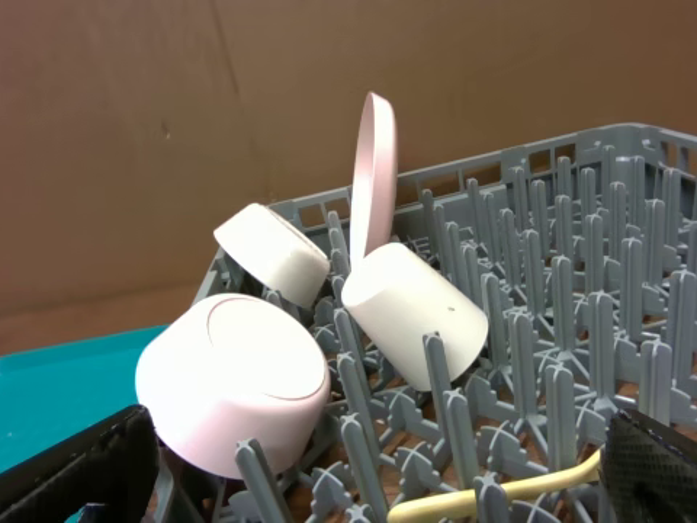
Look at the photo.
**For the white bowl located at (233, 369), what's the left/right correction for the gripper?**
Roughly 3.1 inches left for the white bowl located at (233, 369).

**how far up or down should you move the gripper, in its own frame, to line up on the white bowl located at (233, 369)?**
The up/down offset of the white bowl located at (233, 369) from the tool axis, in gripper coordinates, is 3.4 inches down.

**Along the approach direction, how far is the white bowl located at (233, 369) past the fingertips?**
About 5.2 inches along the axis.

